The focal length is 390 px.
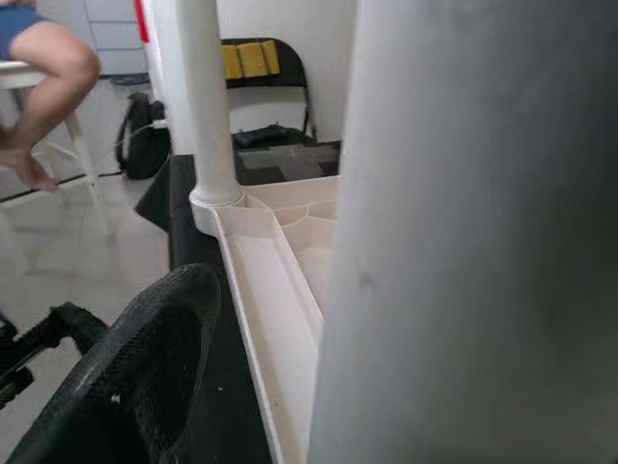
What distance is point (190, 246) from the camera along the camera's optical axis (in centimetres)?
39.5

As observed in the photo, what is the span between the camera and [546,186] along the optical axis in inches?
2.89

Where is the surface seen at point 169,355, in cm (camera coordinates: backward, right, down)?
(-7.1, -2.5, 2.3)

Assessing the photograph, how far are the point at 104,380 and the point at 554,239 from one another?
0.085 m

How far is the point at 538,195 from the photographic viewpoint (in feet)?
0.245

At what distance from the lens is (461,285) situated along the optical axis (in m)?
0.086

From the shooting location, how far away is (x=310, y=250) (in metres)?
0.375

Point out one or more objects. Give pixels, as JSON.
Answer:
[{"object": "leg", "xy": [464, 242]}, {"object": "chair", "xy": [255, 67]}]

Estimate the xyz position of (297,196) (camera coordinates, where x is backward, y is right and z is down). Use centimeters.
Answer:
(-41.4, -1.1, -3.4)

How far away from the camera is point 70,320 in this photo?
0.816 ft

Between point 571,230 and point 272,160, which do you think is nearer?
point 571,230

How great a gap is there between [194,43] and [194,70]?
0.023m

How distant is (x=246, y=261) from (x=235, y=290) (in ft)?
0.134

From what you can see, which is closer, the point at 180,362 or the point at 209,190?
the point at 180,362

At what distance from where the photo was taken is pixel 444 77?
8.0cm

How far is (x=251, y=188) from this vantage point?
0.417 m
